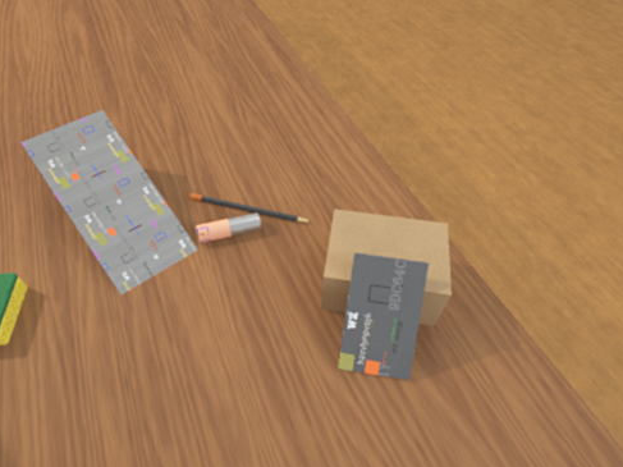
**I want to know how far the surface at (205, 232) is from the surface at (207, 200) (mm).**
56 mm

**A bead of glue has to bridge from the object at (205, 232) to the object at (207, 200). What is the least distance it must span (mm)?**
8 mm

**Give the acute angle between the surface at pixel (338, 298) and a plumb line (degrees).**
0°

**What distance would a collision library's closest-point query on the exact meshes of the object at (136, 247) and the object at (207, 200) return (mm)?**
30 mm

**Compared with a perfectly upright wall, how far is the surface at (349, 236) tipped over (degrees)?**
90°

